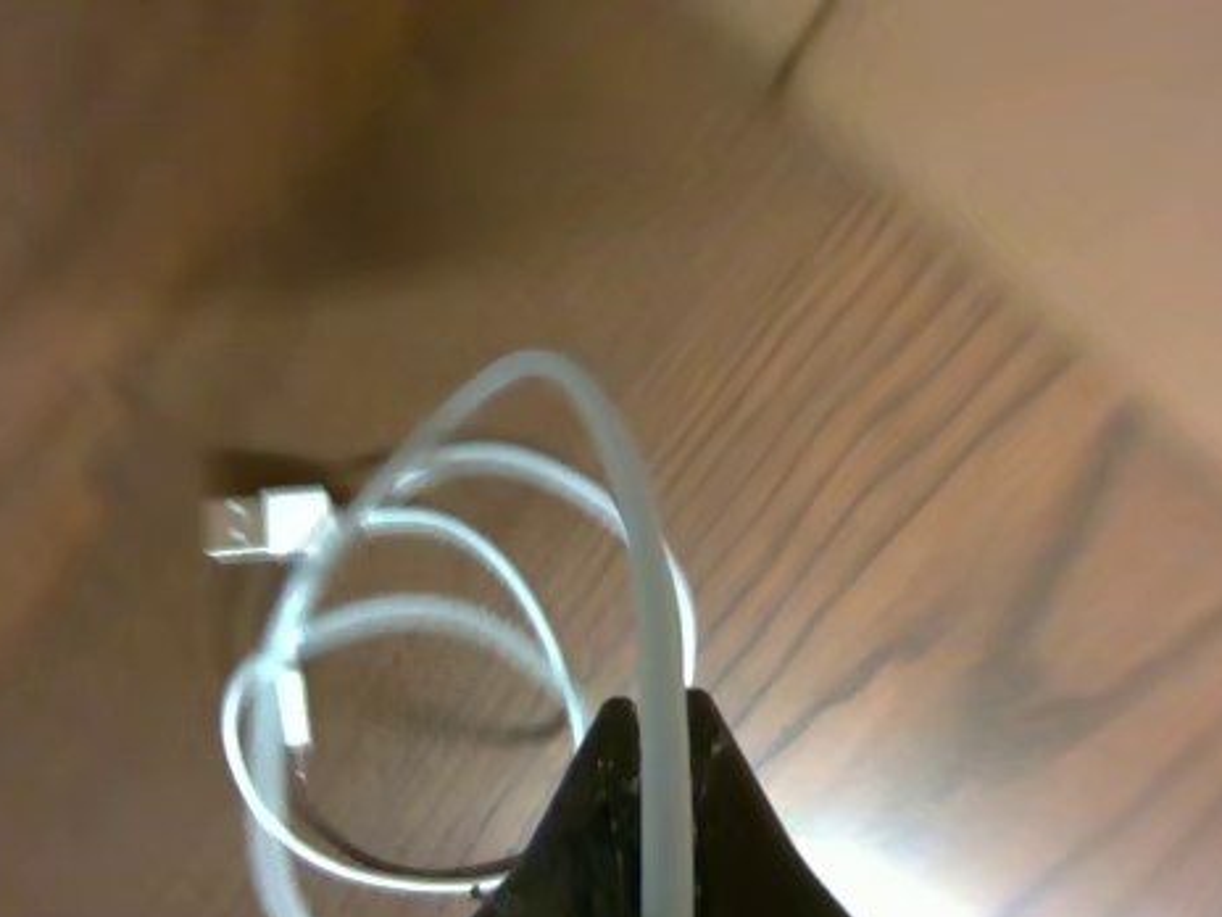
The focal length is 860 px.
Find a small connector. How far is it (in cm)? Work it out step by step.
Pixel: (262, 525)
Opposite edges: (202, 529), (328, 520)
Size in the image = √((328 − 202)² + (529 − 520)²) = 126 px
Physical size ≈ 3.0 cm
Depth = focal length × physical size / size in the image = 860 × 3.0 / 126 = 20.5 cm
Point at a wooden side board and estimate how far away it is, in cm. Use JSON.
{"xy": [1104, 739], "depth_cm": 22.8}
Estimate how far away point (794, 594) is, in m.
0.218
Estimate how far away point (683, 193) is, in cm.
21.2
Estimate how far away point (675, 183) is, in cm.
21.1
